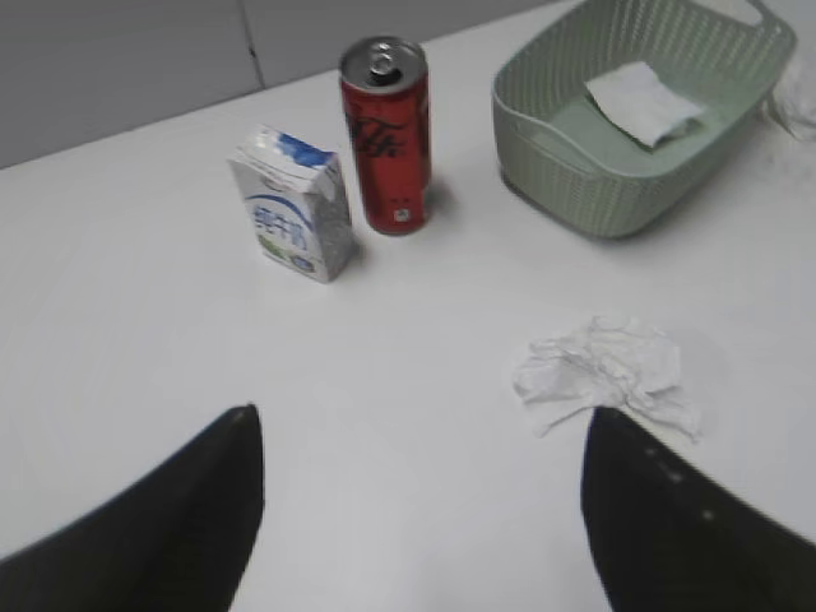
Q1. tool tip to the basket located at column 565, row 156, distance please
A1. 31.8 cm

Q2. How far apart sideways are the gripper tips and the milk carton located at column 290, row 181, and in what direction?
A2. 7.3 cm to the left

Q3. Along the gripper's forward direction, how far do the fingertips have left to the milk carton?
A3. 26.3 cm

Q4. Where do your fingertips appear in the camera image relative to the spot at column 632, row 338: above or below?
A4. below

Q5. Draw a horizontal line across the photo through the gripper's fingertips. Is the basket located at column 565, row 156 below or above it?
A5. above

